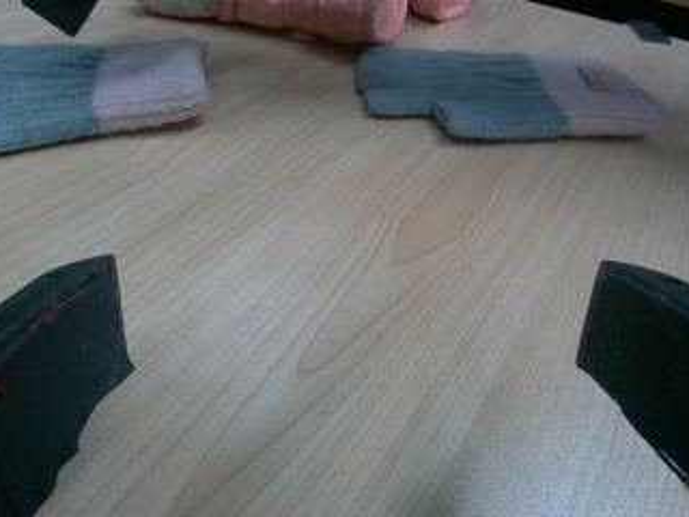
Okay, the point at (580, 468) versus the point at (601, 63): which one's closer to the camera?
the point at (580, 468)
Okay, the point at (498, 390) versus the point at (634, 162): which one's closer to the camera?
the point at (498, 390)
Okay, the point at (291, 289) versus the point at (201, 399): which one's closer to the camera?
the point at (201, 399)
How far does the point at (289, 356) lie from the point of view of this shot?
around 5.6 inches
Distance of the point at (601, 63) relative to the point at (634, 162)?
around 3.4 inches
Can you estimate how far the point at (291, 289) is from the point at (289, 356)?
around 1.1 inches
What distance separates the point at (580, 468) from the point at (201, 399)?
around 4.1 inches
